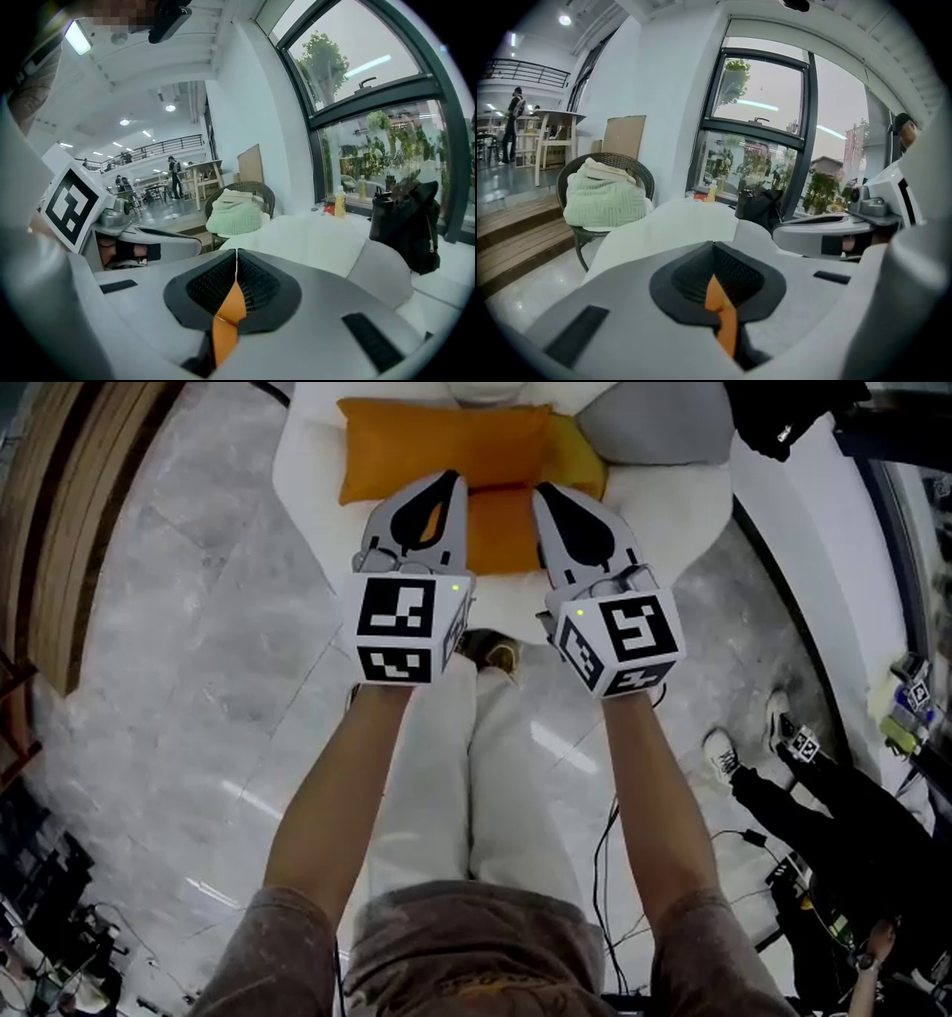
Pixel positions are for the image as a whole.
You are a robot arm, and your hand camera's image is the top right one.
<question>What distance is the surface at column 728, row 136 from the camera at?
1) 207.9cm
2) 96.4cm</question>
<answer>2</answer>
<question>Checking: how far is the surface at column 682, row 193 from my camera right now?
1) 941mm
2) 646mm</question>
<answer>1</answer>
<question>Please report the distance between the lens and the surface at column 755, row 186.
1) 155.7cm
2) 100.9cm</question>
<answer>2</answer>
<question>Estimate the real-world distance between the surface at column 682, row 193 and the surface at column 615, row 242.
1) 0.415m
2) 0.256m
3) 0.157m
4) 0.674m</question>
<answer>4</answer>
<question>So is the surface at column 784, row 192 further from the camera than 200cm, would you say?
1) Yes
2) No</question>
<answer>2</answer>
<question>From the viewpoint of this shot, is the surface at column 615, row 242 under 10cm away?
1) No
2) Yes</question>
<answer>1</answer>
